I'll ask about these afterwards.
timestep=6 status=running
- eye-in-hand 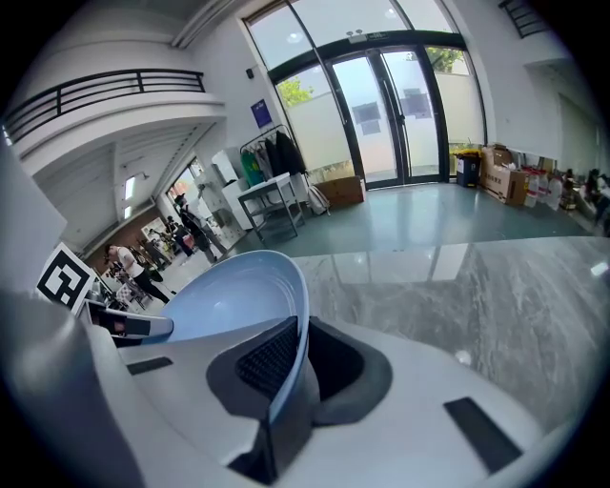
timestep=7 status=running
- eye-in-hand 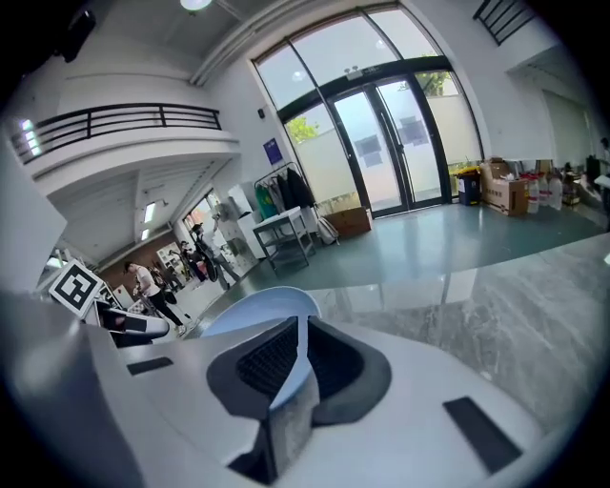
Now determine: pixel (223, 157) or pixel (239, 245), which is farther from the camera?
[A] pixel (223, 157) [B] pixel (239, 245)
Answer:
[B]
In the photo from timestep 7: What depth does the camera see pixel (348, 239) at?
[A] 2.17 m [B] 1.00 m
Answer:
[A]
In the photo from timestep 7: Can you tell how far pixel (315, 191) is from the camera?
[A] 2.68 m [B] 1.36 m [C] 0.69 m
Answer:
[A]
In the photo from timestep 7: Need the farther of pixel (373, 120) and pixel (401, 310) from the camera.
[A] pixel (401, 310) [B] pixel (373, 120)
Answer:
[B]
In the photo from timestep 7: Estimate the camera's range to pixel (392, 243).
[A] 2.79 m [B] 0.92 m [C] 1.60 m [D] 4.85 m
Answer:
[C]
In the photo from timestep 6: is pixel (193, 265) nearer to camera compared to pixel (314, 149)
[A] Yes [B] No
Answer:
[B]
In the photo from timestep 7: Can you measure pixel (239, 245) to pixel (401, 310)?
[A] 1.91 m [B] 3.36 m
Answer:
[B]
